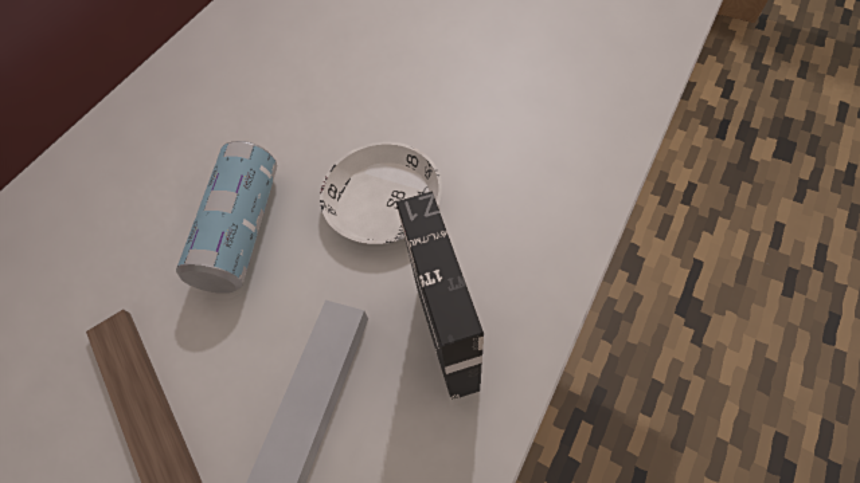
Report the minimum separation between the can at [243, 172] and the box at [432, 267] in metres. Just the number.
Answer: 0.146
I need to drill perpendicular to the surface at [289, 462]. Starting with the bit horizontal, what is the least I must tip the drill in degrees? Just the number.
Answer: 90
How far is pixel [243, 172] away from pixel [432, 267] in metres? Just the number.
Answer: 0.244
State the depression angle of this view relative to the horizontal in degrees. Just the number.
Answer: 61
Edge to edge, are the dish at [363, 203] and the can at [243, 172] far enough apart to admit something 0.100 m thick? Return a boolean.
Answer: False
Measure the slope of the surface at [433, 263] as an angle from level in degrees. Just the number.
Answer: 0
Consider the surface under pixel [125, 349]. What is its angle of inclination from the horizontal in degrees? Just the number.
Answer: 0
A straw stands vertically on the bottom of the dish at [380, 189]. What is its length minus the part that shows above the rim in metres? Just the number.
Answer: 0.017
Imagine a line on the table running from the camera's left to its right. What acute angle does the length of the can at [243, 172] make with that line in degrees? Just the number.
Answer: 85
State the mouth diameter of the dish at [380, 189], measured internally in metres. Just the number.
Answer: 0.107
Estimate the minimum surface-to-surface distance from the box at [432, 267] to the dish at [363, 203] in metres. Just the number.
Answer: 0.043
